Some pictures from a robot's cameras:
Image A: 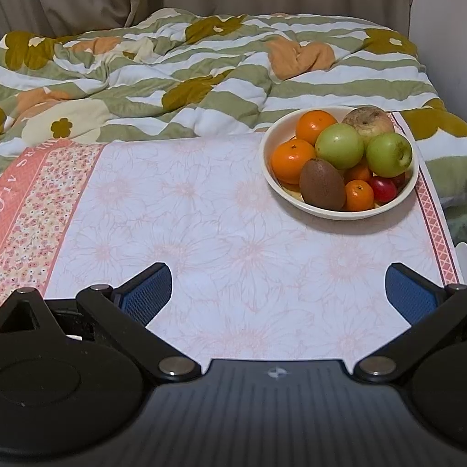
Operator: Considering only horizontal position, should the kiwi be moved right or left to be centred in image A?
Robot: left
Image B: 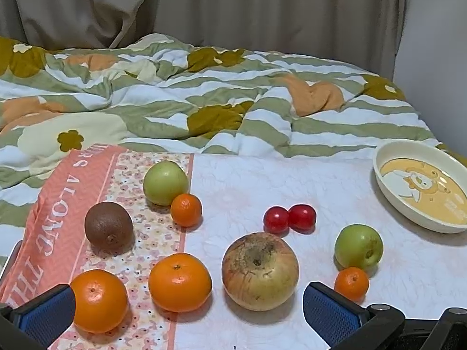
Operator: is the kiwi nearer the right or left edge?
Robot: left
